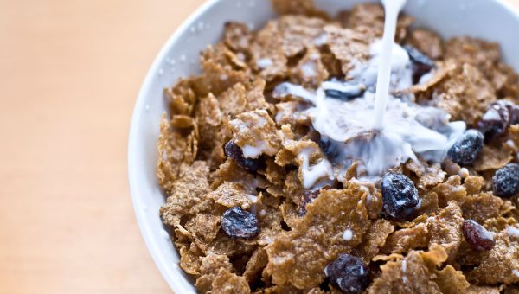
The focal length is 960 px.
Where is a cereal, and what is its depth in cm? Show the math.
Location: (317, 238)
Edge pixels: (274, 282), (362, 192)
Apparent size = √((362 − 274)² + (282 − 192)²) = 126 px
Actual size ≈ 3.0 cm
Depth = focal length × actual size / apparent size = 960 × 3.0 / 126 = 22.9 cm
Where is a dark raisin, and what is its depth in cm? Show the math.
Location: (399, 196)
Edge pixels: (393, 173), (406, 220)
Apparent size = √((406 − 393)² + (220 − 173)²) = 49 px
Actual size ≈ 1.2 cm
Depth = focal length × actual size / apparent size = 960 × 1.2 / 49 = 23.5 cm
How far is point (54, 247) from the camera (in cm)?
28.9
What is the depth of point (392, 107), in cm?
26.1
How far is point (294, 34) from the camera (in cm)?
28.5
